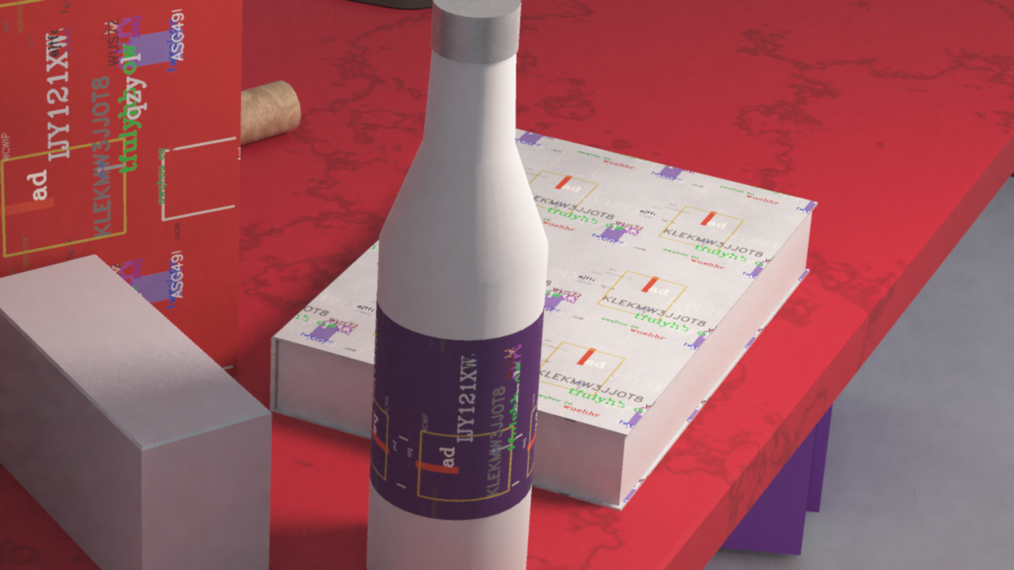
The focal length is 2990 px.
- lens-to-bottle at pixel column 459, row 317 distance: 103.7 centimetres
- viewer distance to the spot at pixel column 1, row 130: 112.9 centimetres
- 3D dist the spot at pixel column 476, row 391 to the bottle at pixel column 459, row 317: 3.1 centimetres
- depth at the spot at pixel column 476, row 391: 105.3 centimetres
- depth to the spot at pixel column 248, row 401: 108.2 centimetres
